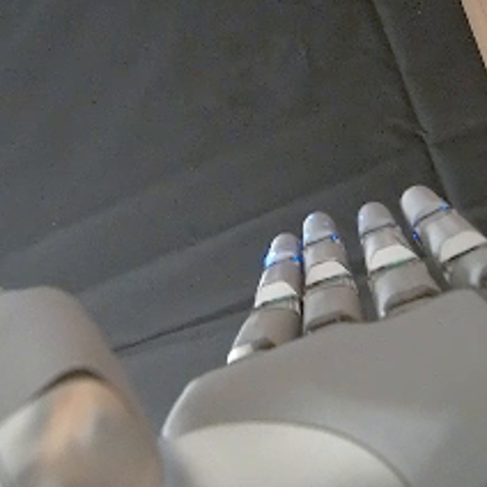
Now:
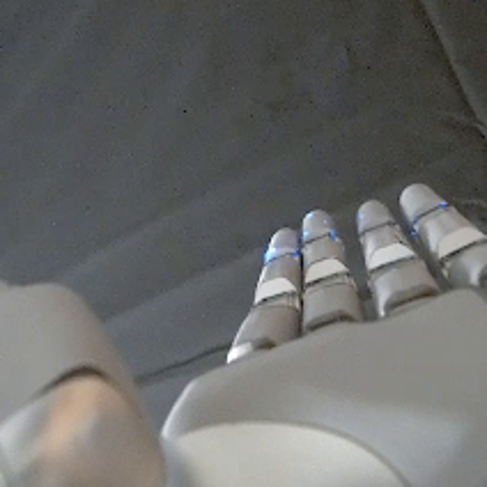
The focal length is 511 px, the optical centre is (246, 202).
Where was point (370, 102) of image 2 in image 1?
[326, 104]
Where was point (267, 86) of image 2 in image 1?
[230, 82]
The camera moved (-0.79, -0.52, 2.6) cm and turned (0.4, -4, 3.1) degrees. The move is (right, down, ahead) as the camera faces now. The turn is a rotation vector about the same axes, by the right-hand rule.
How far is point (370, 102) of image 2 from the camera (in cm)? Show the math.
Match in image 1: (326, 104)
Lens distortion: small, but non-square pixels can throw off triangulation
Estimated depth ≈ 55.2 cm
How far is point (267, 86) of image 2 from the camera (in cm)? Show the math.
Match in image 1: (230, 82)
Lens distortion: small, but non-square pixels can throw off triangulation
Estimated depth ≈ 61.4 cm
